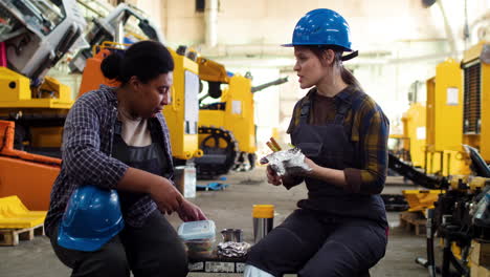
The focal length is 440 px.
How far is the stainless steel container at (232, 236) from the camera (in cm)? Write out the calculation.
Edges: (220, 233), (242, 233)
Actual span across the line of sight ~ 12.4 cm
Span in pixels = 242 - 220 = 22 px
Distance from the camera = focal length * actual span / span in pixels = 440 * 12.4 / 22 = 248.0 cm
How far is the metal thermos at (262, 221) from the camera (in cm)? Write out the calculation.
Edges: (257, 204), (257, 241)
Actual span across the line of sight ~ 21.9 cm
Span in pixels = 241 - 204 = 37 px
Distance from the camera = focal length * actual span / span in pixels = 440 * 21.9 / 37 = 260.4 cm
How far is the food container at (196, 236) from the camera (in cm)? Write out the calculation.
Edges: (177, 233), (216, 233)
Actual span across the line of sight ~ 18.6 cm
Span in pixels = 216 - 177 = 39 px
Distance from the camera = focal length * actual span / span in pixels = 440 * 18.6 / 39 = 209.8 cm
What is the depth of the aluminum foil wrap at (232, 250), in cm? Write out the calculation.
Edges: (217, 246), (251, 246)
Actual span across the line of sight ~ 17.5 cm
Span in pixels = 251 - 217 = 34 px
Distance from the camera = focal length * actual span / span in pixels = 440 * 17.5 / 34 = 226.5 cm
